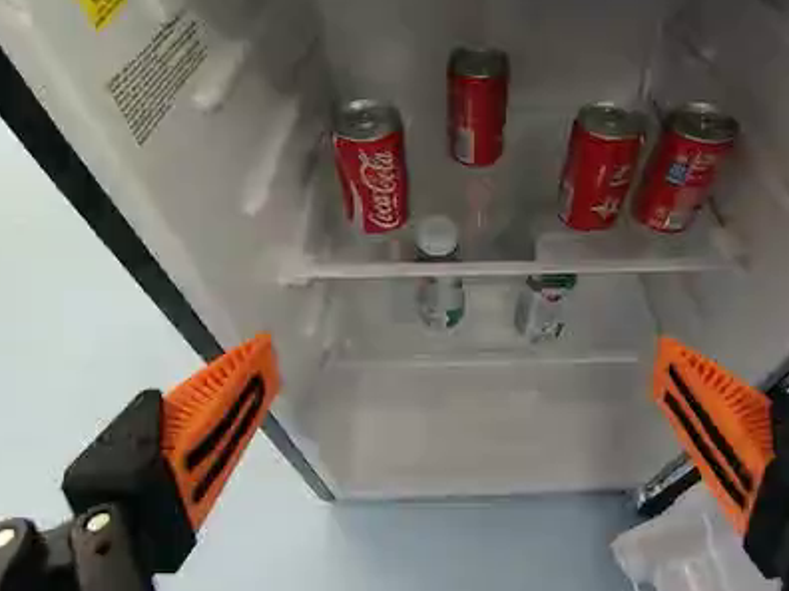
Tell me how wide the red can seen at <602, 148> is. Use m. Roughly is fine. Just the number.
0.05
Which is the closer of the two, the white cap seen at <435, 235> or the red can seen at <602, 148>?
red can
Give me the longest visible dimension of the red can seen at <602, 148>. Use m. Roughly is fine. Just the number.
0.11
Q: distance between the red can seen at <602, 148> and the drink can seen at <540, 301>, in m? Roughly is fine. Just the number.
0.19
